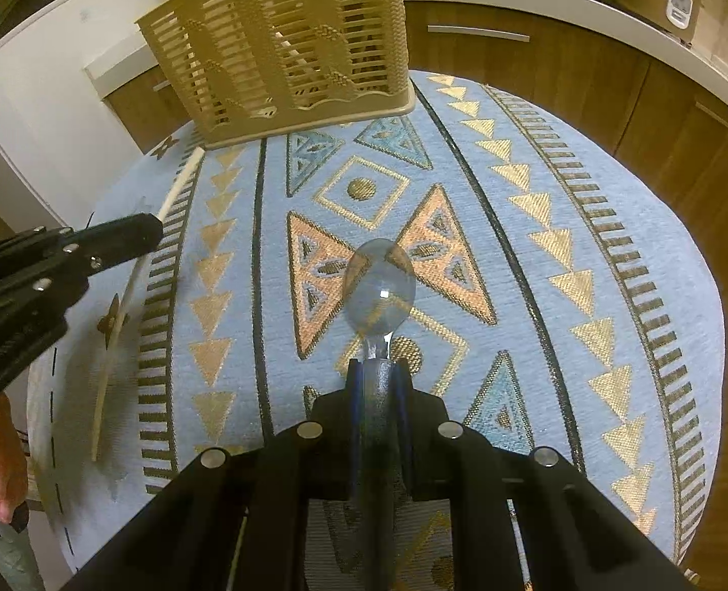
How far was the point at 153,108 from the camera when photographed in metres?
0.43

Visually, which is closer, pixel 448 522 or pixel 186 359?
pixel 448 522

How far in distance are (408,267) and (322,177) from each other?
8.8 centimetres

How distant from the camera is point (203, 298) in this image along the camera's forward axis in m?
0.16

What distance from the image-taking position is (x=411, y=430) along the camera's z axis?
81 mm

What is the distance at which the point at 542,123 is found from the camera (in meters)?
0.19

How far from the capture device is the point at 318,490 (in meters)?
0.07

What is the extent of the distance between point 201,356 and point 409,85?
0.23m

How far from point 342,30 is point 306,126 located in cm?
8.5

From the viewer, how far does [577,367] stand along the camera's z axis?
117 millimetres

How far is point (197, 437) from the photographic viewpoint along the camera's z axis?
130 mm

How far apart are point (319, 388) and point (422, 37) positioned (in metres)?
0.45

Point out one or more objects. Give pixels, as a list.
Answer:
- clear spoon (379, 290)

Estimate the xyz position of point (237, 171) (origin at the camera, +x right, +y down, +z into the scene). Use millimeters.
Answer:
(-97, -94, 210)

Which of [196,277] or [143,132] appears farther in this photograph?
[143,132]

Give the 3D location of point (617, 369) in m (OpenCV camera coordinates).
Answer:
(0.122, 0.036, 0.111)

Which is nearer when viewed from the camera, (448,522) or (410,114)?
(448,522)

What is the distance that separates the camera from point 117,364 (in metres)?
0.16
